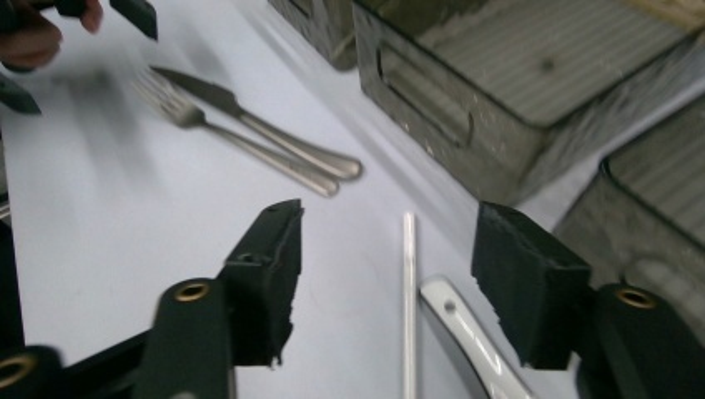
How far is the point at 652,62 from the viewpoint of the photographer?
0.543 feet

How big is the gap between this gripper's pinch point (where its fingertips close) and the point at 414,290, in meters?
0.098

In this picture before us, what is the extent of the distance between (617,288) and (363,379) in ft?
0.449

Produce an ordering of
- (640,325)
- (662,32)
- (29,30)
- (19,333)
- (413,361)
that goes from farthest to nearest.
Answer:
1. (662,32)
2. (29,30)
3. (19,333)
4. (413,361)
5. (640,325)

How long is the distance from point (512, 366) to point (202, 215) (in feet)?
0.660

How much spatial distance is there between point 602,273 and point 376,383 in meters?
0.117

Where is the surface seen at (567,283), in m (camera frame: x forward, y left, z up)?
(0.068, -0.041, -0.016)

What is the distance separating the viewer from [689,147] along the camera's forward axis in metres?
0.226

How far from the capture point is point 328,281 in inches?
8.07

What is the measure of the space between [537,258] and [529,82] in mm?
245

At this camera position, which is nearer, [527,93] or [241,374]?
[241,374]

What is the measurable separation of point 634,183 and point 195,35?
0.383 m

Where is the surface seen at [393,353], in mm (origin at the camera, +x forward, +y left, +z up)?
(181, -21, -77)

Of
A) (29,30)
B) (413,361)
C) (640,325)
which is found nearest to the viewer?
(640,325)

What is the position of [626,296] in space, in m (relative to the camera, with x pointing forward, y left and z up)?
(0.066, -0.050, -0.018)

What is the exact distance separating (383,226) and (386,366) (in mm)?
78

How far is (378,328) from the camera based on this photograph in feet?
0.618

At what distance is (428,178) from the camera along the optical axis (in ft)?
0.768

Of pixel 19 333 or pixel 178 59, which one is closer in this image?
pixel 19 333

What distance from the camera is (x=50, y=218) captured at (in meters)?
0.252

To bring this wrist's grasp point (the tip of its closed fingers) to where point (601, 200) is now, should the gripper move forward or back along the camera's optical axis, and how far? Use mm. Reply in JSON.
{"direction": "forward", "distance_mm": 32}

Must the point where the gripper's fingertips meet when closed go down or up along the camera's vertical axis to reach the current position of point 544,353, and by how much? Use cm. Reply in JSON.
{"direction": "down", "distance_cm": 2.5}

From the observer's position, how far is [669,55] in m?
0.170

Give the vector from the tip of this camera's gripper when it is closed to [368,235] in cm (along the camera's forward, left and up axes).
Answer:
(10.5, -0.1, -1.5)

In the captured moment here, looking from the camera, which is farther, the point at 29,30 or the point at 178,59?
the point at 178,59

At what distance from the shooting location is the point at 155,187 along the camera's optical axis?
0.840 feet

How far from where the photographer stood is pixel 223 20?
36.2cm
